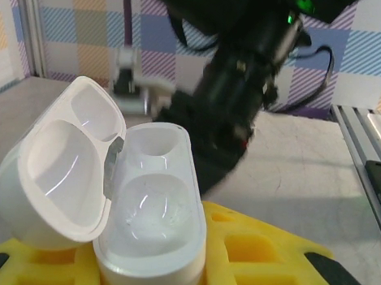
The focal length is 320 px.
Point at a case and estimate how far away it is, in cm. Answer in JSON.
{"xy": [142, 214], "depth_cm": 6.3}
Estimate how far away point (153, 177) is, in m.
0.07
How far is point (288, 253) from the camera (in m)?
0.06
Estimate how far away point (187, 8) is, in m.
0.24
